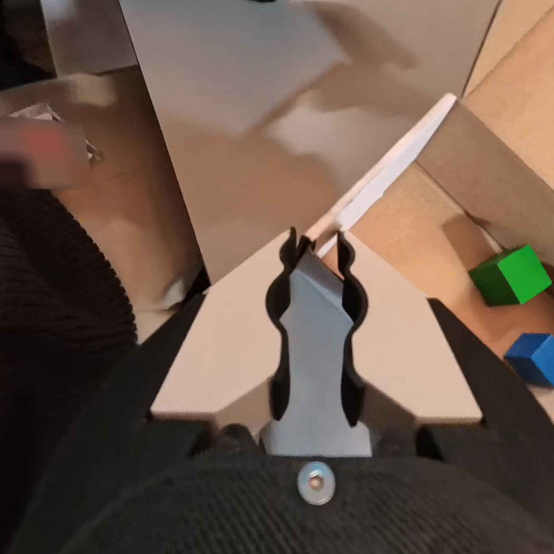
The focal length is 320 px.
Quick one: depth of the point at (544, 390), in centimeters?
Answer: 16.1 centimeters
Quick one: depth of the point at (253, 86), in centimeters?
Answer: 19.3 centimeters
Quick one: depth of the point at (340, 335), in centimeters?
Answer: 17.4 centimeters
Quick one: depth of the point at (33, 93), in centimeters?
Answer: 28.8 centimeters
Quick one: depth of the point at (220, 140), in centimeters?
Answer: 18.7 centimeters
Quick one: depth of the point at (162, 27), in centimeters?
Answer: 19.5 centimeters
